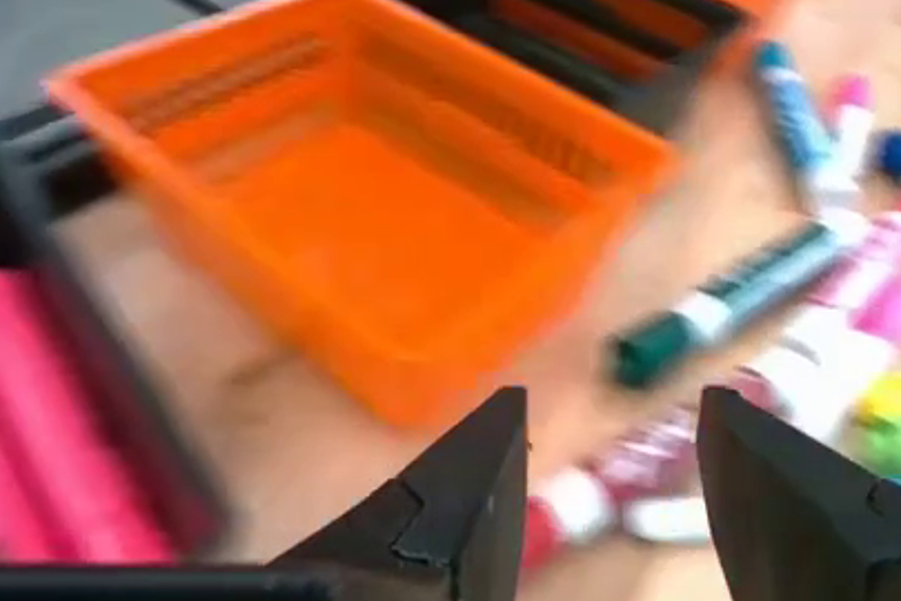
For a time-of-flight sensor at the lens, would the pink marker seen at (70,466) or the green marker seen at (777,270) return its echo earlier? Select the green marker seen at (777,270) or the pink marker seen at (70,466).
[a] the pink marker
[b] the green marker
a
Would the NumPy slice img[:, :img.shape[1] // 2] include the pink marker seen at (70,466)?
[a] no
[b] yes
b
Does the pink marker seen at (70,466) fall inside the right half of the frame?
[a] yes
[b] no
b
Which of the green marker seen at (777,270) or the pink marker seen at (70,466) could a straight wire from the camera reach using the shorter length?
[a] the green marker
[b] the pink marker
b
Suppose someone pokes the green marker seen at (777,270) so it slides right in the picture; does it go away from the centre or toward the centre of the frame?
[a] away from the centre
[b] toward the centre
a
